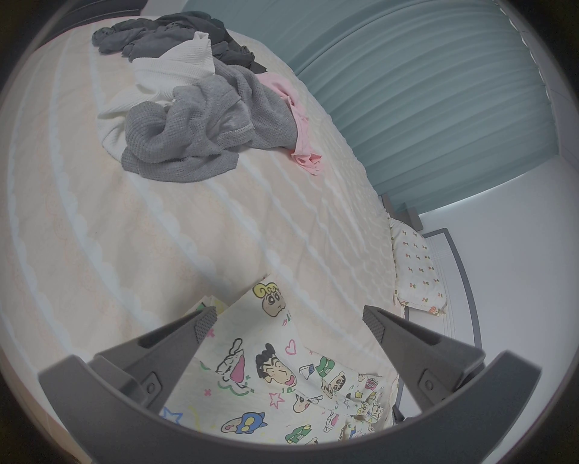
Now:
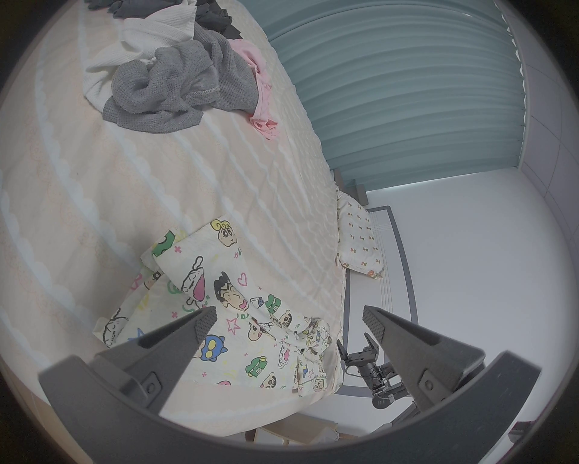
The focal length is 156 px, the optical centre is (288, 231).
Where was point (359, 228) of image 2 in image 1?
[417, 258]
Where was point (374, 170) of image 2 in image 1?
[424, 190]
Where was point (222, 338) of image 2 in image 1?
[262, 414]
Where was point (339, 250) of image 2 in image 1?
[397, 286]
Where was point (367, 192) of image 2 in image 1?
[420, 215]
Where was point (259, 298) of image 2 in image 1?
[309, 366]
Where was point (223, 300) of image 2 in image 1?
[265, 375]
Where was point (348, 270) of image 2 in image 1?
[407, 308]
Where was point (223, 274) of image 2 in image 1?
[267, 346]
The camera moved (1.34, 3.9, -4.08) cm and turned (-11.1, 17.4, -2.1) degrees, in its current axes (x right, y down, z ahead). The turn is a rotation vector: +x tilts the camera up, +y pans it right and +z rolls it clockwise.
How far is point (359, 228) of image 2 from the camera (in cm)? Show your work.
In image 1: (417, 258)
Lens distortion: too large to triangulate
Depth: about 109.5 cm
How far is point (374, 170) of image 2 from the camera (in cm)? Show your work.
In image 1: (424, 190)
Lens distortion: too large to triangulate
Depth: about 144.8 cm
